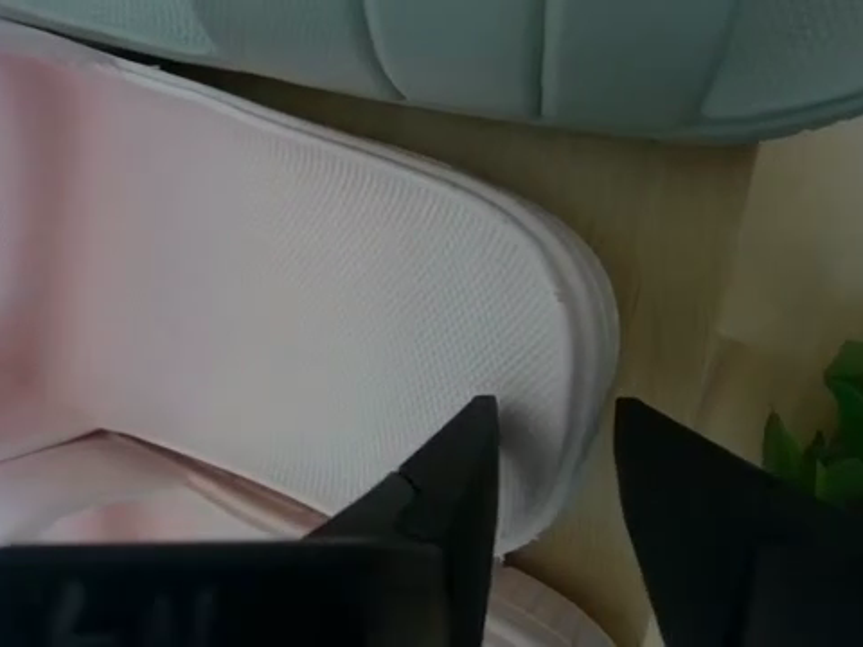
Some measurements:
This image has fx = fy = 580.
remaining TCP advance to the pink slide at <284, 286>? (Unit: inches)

1.3 inches

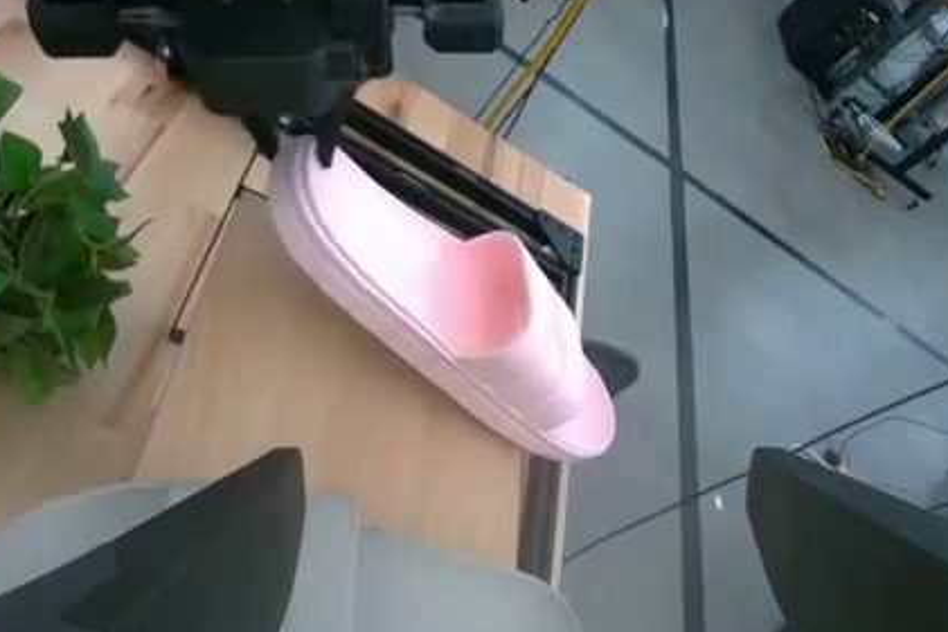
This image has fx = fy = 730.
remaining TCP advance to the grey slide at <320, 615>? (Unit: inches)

4.4 inches

